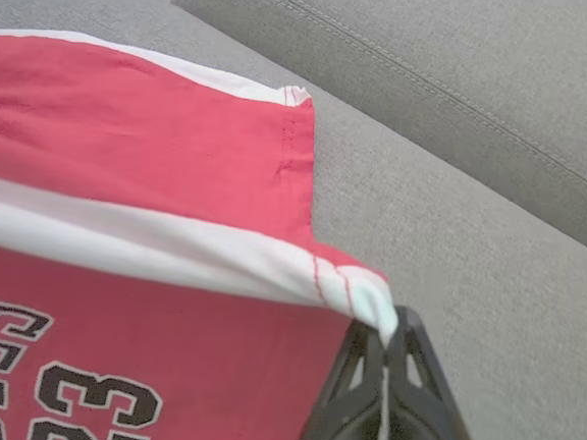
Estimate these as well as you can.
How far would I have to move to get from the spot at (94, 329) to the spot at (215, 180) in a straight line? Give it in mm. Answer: 129 mm.
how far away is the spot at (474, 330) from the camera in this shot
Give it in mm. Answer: 248 mm.
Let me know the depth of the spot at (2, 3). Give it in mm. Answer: 324 mm.
